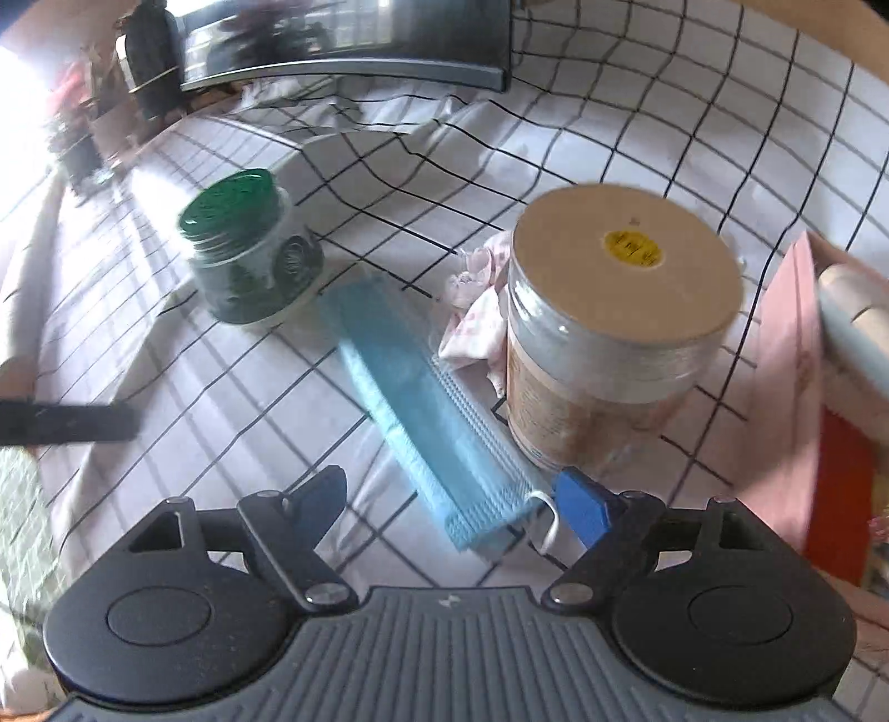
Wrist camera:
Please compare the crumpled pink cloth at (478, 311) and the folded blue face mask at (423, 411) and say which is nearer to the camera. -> The crumpled pink cloth.
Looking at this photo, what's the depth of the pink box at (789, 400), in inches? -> 5.6 inches.
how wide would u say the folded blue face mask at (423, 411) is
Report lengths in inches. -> 1.9 inches.
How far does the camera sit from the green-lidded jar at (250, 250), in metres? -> 0.195 metres.
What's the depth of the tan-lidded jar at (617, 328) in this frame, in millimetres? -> 91 millimetres.
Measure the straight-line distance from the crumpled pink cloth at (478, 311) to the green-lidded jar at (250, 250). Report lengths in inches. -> 5.0 inches.
